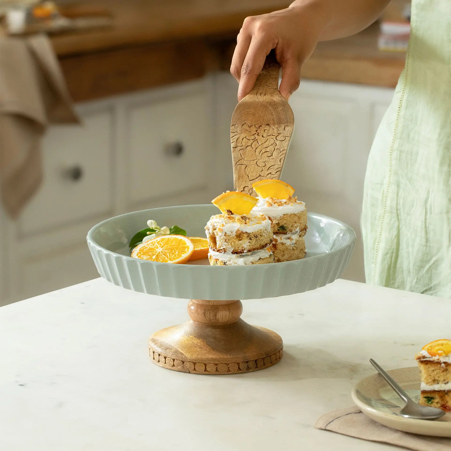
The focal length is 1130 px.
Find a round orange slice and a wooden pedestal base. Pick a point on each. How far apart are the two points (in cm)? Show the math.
Round orange slice: at (165, 249), depth ~ 122.4 cm
Wooden pedestal base: at (215, 342), depth ~ 120.1 cm
Offset in the image plane ~ 11.2 cm
Depth offset = 122.4 - 120.1 = 2.3 cm
Total distance = sqrt(offset in the image plane**2 + depth offset**2) = sqrt(11.2**2 + 2.3**2) = 11.4 cm
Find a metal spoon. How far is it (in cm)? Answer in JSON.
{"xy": [410, 403], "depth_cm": 105.6}
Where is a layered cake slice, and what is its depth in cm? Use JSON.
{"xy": [282, 218], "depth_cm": 124.1}
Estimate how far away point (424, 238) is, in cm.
158.1
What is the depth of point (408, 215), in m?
1.60
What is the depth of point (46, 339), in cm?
127.7
